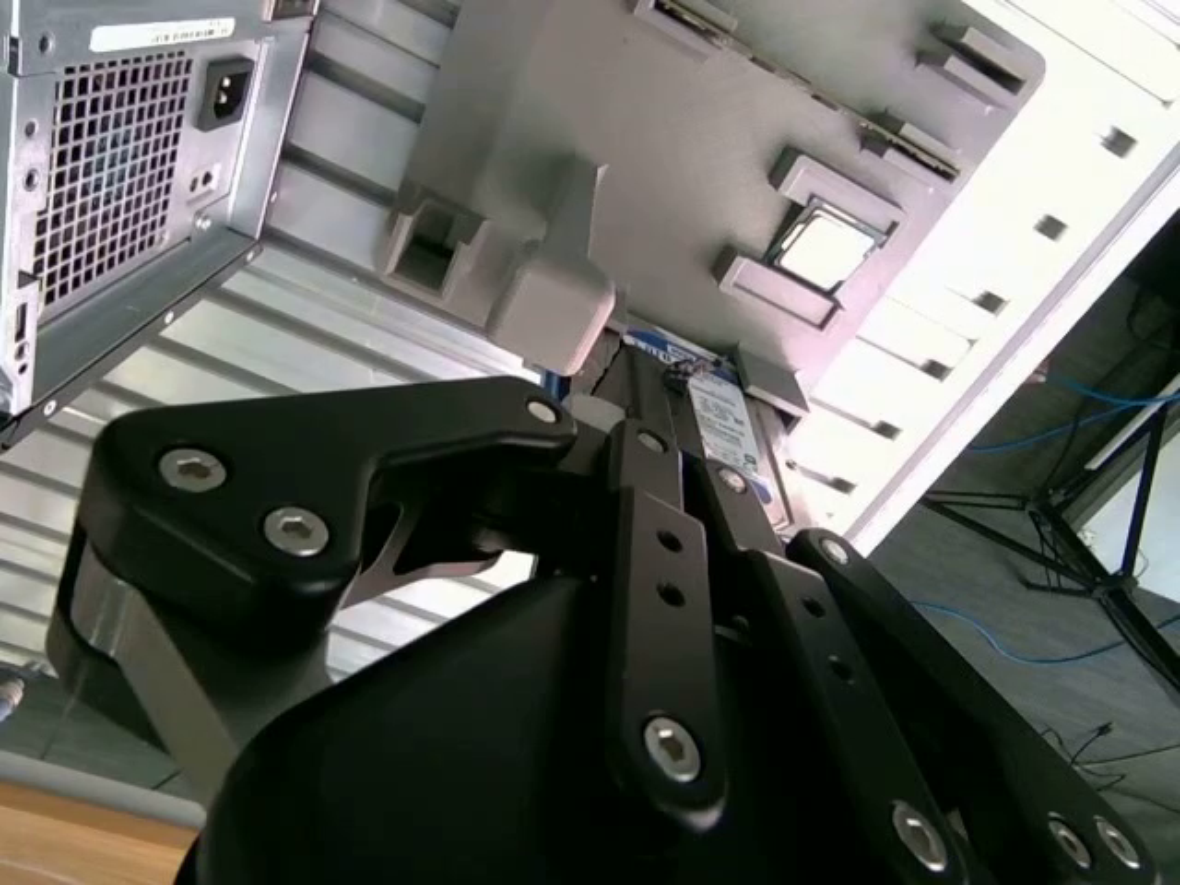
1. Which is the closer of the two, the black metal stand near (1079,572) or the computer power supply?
the computer power supply
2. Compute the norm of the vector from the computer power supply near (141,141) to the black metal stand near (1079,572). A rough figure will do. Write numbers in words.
one thousand two hundred eighty-two millimetres
